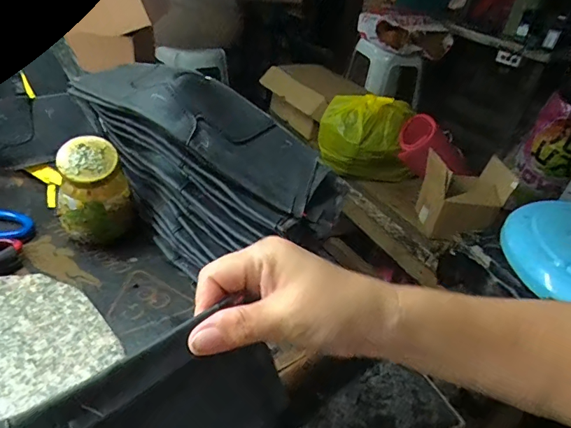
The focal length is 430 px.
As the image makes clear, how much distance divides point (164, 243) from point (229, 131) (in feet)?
0.464

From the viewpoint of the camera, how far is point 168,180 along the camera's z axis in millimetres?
430

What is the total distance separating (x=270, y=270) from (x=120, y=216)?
0.831 ft

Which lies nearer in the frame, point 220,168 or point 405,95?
point 220,168

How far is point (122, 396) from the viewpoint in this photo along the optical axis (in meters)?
0.213

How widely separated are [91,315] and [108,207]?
11.9 cm

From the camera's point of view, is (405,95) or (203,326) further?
(405,95)

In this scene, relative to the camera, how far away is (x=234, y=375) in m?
0.242

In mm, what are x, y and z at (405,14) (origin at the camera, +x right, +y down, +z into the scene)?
(554, -921, 1995)

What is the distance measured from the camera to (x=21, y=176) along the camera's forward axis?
1.792 ft

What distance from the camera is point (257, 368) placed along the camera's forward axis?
24.6 cm

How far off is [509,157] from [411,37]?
792mm

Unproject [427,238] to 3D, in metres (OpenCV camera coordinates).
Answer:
(0.329, 0.056, 1.005)

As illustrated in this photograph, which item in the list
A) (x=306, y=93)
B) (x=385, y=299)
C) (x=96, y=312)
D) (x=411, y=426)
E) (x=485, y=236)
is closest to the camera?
(x=385, y=299)

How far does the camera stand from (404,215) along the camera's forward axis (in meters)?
1.062

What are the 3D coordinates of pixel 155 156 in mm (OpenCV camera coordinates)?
(-130, -58, 434)

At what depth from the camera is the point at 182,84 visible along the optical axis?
395mm

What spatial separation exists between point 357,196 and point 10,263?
2.903 ft

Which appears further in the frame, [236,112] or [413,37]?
[413,37]

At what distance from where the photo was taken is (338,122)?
42.69 inches

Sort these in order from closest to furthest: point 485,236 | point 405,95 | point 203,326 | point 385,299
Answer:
point 203,326, point 385,299, point 485,236, point 405,95

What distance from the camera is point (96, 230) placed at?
433 mm

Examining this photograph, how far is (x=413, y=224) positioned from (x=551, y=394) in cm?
76.8
